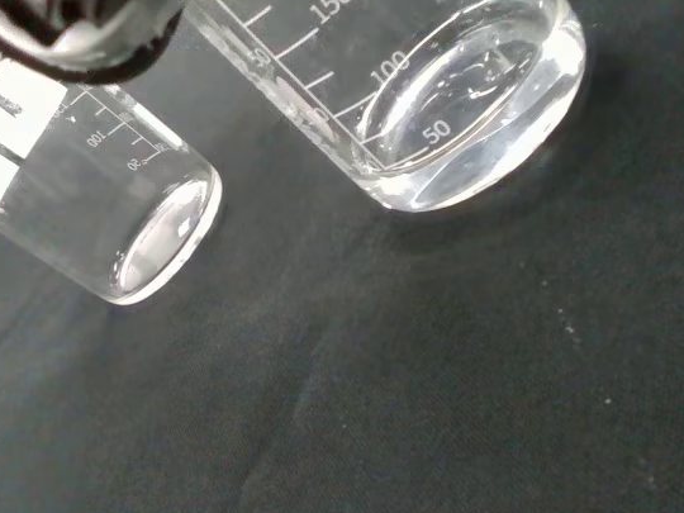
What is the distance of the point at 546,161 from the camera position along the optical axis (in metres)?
0.161

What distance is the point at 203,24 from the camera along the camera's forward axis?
15.6cm

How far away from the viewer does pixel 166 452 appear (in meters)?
0.194

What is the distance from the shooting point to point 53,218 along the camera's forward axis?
26.3 centimetres

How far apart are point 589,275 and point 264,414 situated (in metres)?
0.080

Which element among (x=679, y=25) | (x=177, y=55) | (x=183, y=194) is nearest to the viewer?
(x=679, y=25)

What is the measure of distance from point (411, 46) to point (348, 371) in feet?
0.221

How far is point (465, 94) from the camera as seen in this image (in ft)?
0.513

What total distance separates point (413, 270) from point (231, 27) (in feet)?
0.207

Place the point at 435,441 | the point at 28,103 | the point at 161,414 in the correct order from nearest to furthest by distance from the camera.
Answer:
the point at 435,441, the point at 161,414, the point at 28,103

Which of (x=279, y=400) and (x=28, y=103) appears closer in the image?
(x=279, y=400)

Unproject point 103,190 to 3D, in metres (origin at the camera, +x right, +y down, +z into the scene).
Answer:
(-0.082, -0.023, 0.266)

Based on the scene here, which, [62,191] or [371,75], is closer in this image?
[371,75]

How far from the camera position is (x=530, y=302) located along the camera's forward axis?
140 millimetres

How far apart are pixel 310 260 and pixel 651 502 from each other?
0.383 feet

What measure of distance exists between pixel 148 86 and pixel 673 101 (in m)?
0.353

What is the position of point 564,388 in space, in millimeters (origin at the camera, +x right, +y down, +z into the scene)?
(35, 21, 123)

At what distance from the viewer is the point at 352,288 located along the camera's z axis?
0.182 metres

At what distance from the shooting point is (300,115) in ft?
0.546

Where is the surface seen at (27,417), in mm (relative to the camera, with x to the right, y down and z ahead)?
(-111, 57, 273)

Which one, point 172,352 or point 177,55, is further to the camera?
point 177,55

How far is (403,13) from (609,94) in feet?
0.154

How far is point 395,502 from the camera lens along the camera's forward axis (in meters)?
0.132
